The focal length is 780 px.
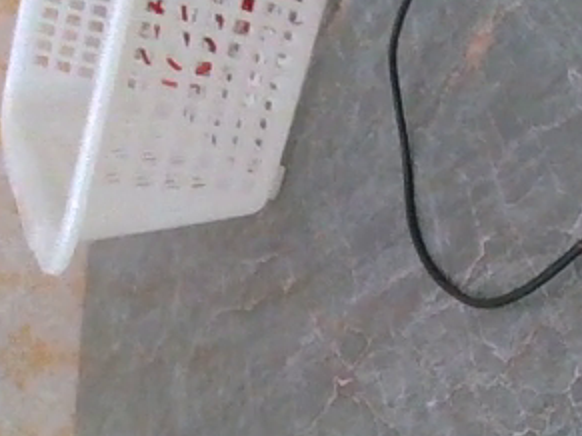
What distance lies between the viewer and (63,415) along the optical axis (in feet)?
2.576

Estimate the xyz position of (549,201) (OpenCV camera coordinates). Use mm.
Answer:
(81, -5, 236)

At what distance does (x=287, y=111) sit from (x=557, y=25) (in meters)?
0.170

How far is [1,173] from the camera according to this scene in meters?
0.805

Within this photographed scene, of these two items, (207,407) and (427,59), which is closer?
(427,59)

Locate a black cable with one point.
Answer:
(401, 125)

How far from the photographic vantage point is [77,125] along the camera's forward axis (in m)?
0.519

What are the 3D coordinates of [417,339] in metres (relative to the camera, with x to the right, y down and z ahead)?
(0.047, 0.045, 0.287)

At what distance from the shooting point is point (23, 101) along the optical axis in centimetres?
54.3

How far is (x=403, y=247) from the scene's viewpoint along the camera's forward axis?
30.3 centimetres

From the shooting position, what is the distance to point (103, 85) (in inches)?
12.66

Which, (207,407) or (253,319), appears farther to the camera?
(207,407)

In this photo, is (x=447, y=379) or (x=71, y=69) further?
(x=71, y=69)

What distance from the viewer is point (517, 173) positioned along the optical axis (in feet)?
0.822

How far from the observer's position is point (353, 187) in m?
0.344

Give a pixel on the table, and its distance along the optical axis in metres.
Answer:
(567,405), 0.219 metres

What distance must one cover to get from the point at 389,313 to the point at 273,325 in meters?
0.102

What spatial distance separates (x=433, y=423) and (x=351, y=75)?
16.4 cm
